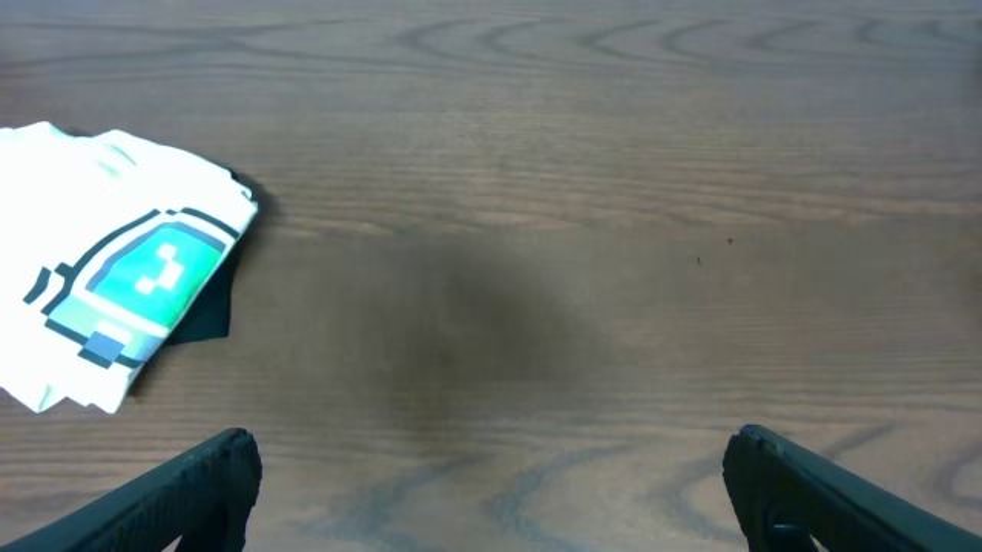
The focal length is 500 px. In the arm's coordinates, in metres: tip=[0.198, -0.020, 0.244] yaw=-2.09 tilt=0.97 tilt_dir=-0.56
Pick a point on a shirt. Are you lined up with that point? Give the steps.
Shirt: at (114, 284)
Where the gripper would land if it went straight down: (467, 523)
Gap right in the image ~ -0.228 m
Gap up in the image ~ 0.127 m
Image right, in the arm's axes = (cos(yaw), sin(yaw)) = (cos(-2.09), sin(-2.09)) = (-0.496, -0.868)
Image up, in the arm's axes = (-sin(yaw), cos(yaw)) = (0.868, -0.496)
Move = gap right * image right + gap up * image up = -0.228 * (-0.496, -0.868) + 0.127 * (0.868, -0.496) = (0.223, 0.135) m
New position = tip + move = (0.198, -0.020) + (0.223, 0.135) = (0.421, 0.115) m
Distance to move = sqrt(0.223**2 + 0.135**2) = 0.261 m
Lined up (within 0.02 m)? 0.261 >= 0.02, so no
